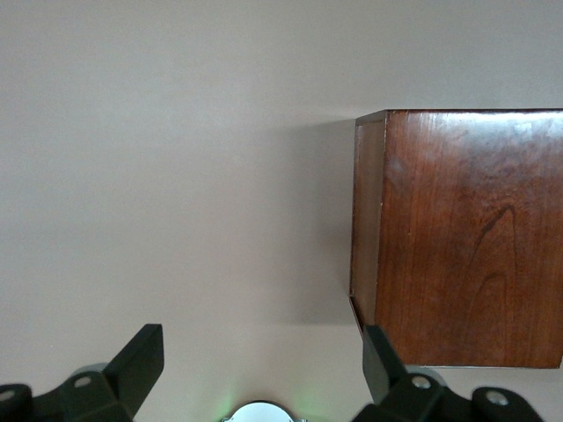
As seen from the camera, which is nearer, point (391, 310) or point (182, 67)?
point (391, 310)

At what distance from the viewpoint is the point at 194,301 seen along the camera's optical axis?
2.274 ft

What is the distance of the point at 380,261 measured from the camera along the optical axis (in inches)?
17.26

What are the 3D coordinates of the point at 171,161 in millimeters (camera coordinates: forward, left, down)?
(633, 211, -100)

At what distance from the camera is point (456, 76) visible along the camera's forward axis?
1.913 feet

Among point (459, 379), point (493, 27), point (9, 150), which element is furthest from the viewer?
point (459, 379)

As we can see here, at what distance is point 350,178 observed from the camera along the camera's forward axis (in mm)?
627

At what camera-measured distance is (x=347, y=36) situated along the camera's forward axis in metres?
0.576

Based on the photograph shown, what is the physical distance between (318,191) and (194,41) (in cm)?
33.9

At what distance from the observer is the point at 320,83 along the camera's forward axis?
0.593m

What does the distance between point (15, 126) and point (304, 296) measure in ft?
2.084

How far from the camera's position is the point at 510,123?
397mm

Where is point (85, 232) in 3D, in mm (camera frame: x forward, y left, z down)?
(669, 392, 35)

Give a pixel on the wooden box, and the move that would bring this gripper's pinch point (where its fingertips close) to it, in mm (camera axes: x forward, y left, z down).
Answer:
[457,237], offset (264, -229, -33)

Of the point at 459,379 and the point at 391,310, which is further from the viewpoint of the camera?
the point at 459,379

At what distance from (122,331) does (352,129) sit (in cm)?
61.9

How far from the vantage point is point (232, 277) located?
2.228 ft
